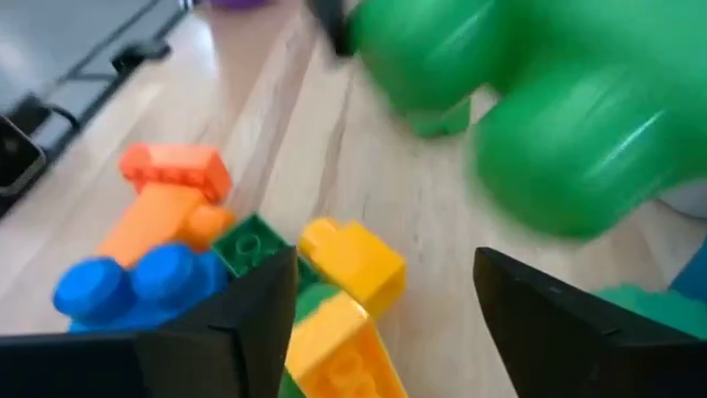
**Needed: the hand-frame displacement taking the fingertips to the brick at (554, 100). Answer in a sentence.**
In gripper coordinates, the offset from the fingertips to the brick at (554, 100) is 1 inch to the right, 2 inches up and 2 inches back.

